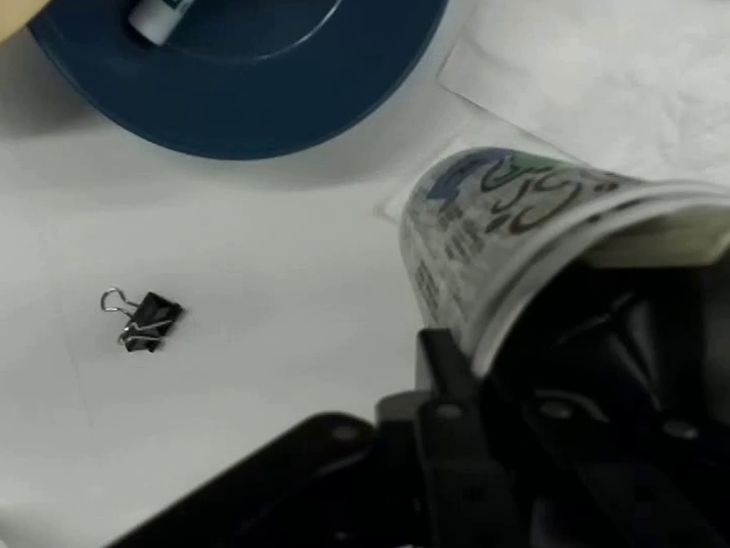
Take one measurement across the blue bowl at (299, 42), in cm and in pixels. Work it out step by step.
True size ≈ 15.9 cm
Opposite edges: (34, 36), (431, 36)
Size in pixels = 431 - 34 = 397 px
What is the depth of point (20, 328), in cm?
41.8
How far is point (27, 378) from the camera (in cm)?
43.4
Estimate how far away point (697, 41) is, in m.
0.41
